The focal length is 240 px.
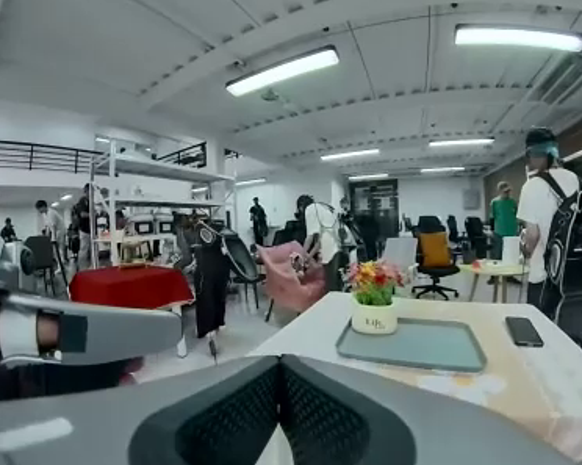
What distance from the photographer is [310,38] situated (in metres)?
1.985

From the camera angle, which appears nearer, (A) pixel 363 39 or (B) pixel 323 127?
(A) pixel 363 39

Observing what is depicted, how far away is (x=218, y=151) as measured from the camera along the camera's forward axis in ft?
13.010

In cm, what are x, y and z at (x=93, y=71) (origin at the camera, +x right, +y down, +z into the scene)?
(-222.4, -186.0, 190.1)

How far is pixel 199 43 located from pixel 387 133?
3.972 meters

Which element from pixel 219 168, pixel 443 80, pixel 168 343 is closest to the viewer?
pixel 168 343

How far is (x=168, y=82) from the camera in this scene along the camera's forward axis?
2345 mm

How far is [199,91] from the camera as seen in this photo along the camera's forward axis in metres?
2.805

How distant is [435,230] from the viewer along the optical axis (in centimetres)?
323.2

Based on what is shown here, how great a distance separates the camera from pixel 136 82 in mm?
2330

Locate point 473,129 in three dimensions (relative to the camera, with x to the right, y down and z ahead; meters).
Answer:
(3.643, -2.087, 3.881)

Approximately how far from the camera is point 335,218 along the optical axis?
2095mm

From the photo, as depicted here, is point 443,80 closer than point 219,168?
Yes

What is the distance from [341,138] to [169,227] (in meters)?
3.913

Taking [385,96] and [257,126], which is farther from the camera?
[257,126]

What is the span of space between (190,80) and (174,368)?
2821 millimetres

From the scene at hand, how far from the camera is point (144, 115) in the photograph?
2797mm

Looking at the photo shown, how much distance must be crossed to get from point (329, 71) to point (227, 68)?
1.212 metres

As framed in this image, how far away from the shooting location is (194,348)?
191.5cm

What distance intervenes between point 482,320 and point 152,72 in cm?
348.5

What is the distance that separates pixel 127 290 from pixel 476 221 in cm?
653.2

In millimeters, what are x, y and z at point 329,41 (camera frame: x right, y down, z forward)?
(398, -1947, 2038)

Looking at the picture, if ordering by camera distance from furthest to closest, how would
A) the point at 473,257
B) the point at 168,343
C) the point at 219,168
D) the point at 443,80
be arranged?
the point at 219,168
the point at 443,80
the point at 473,257
the point at 168,343
